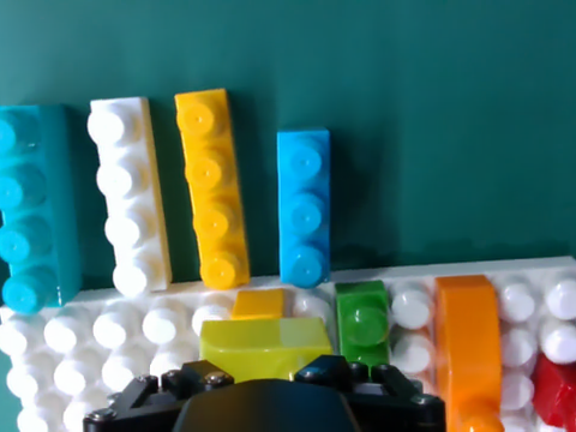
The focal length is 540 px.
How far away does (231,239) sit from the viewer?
0.34 m

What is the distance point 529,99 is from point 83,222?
30.6 centimetres

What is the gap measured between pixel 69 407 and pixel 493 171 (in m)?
0.33

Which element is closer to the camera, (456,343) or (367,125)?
(456,343)

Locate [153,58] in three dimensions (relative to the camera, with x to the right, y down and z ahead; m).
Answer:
(-0.087, -0.101, 0.348)

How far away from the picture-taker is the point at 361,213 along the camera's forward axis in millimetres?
371

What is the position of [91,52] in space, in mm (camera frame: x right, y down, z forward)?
(-126, -105, 347)

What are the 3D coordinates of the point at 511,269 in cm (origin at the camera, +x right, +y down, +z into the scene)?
(14.4, 3.4, 35.5)

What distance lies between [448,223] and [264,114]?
144 mm

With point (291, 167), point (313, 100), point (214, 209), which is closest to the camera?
point (291, 167)

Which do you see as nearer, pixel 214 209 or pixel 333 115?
pixel 214 209

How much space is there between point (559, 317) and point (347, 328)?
0.435 feet

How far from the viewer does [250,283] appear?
1.194 feet

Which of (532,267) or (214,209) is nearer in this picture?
(214,209)

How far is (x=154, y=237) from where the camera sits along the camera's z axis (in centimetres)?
34.8

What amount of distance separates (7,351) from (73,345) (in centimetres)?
4.4

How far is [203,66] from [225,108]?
0.04m

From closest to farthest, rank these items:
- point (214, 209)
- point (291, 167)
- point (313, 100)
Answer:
point (291, 167) < point (214, 209) < point (313, 100)

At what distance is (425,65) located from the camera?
1.144 feet

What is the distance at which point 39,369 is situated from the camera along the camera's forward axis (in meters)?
0.35

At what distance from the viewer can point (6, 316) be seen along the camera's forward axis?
35.5cm

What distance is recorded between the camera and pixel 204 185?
326 mm

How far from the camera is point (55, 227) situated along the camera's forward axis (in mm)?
333
